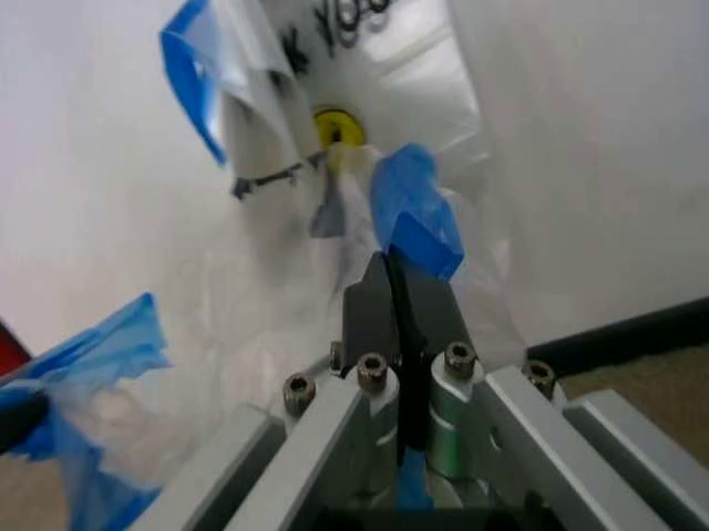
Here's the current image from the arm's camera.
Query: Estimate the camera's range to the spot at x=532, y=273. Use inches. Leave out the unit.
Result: 17.9
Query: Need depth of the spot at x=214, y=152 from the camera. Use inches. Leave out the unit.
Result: 14.5
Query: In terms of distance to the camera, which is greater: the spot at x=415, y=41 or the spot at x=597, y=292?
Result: spot at x=597, y=292
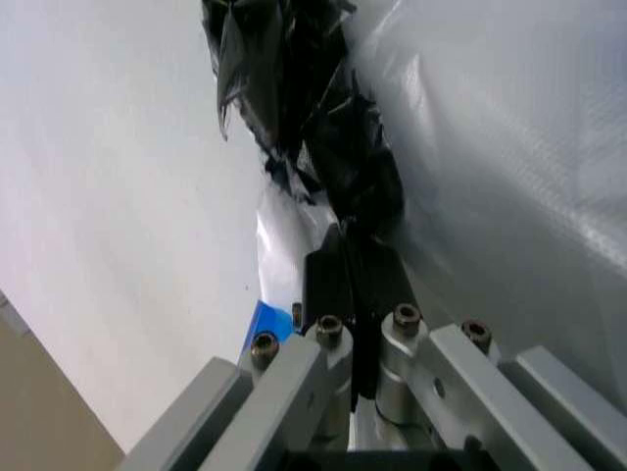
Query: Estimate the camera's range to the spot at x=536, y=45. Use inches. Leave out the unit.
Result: 3.9
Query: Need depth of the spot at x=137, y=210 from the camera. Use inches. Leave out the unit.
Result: 11.1
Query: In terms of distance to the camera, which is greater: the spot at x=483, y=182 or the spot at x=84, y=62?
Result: spot at x=84, y=62
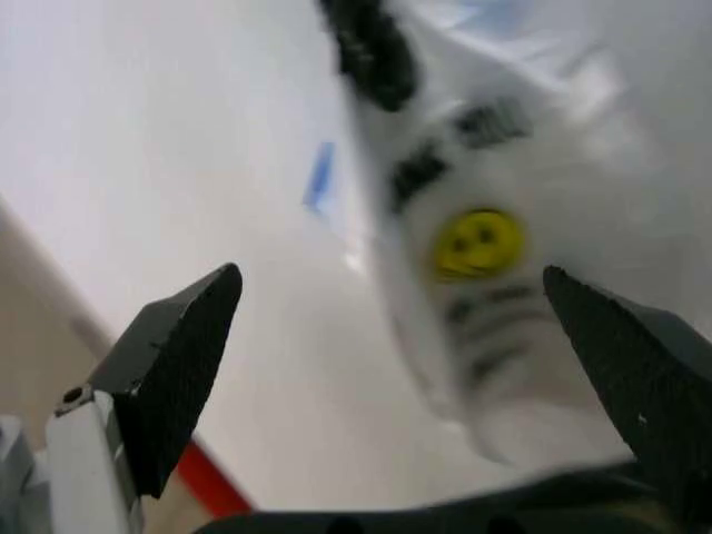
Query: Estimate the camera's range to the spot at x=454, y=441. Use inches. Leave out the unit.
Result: 22.1
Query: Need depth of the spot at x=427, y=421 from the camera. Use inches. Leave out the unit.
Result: 22.2
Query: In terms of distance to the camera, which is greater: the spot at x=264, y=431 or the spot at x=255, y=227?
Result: spot at x=264, y=431
